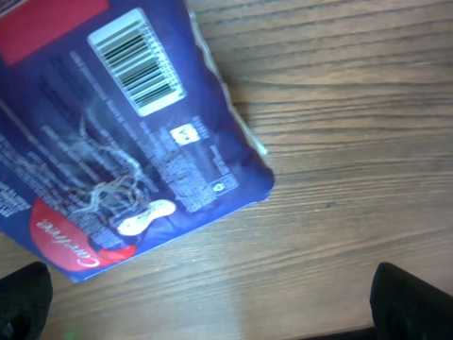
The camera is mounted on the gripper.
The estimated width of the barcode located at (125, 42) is 0.02 m.
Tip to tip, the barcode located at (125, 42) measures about 0.03 m.
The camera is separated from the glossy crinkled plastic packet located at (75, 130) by 0.11 m.
